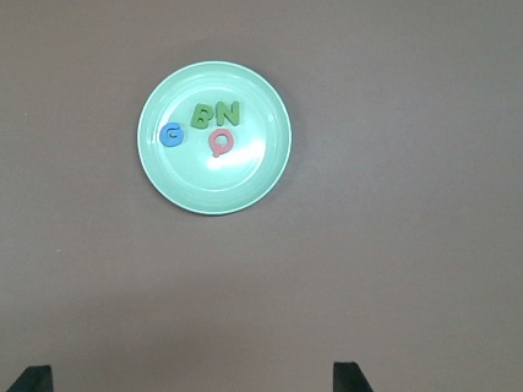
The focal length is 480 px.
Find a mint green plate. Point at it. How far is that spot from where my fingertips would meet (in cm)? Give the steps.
Where the fingertips would meet: at (193, 371), depth ≈ 16.4 cm
Mint green plate: at (214, 135), depth ≈ 63.0 cm
Forward = object depth - fingertip depth = 63.0 - 16.4 = 46.6 cm
Right of the fingertips ≈ -0.2 cm
Down from the fingertips ≈ -14.4 cm
Distance = √(forward² + right² + down²) = √(46.6² + (-0.2)² + (-14.4)²) = 48.8 cm
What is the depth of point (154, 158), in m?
0.62
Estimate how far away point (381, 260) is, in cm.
62.3
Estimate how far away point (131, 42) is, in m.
0.64
